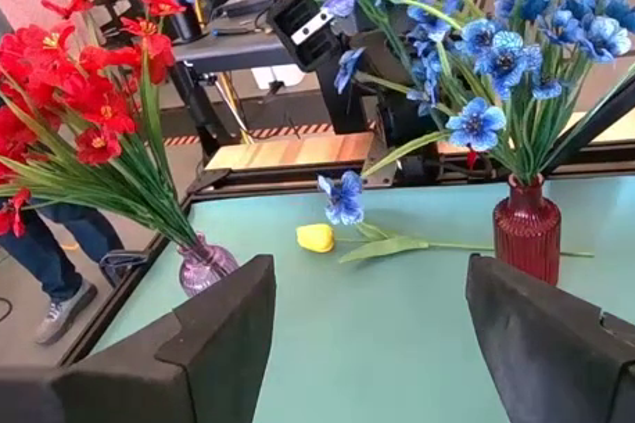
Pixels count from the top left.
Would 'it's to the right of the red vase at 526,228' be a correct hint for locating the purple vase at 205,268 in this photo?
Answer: No
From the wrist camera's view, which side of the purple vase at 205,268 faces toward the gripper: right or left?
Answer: Right
